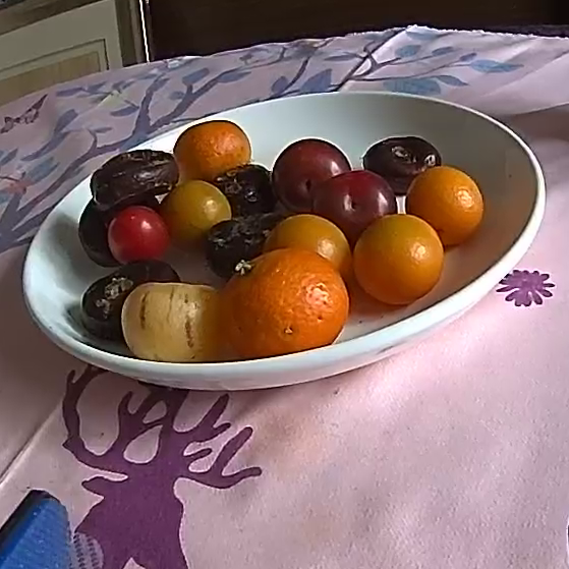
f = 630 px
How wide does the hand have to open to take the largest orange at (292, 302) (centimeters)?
I'd say 4.3 centimeters.

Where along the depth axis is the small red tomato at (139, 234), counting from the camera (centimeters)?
Looks like 27.8 centimeters.

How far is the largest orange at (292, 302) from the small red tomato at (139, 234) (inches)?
Looks like 4.2 inches.

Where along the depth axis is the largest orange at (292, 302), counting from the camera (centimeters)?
20.7 centimeters from the camera.

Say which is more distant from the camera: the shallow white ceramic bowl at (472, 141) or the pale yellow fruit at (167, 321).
Farther: the shallow white ceramic bowl

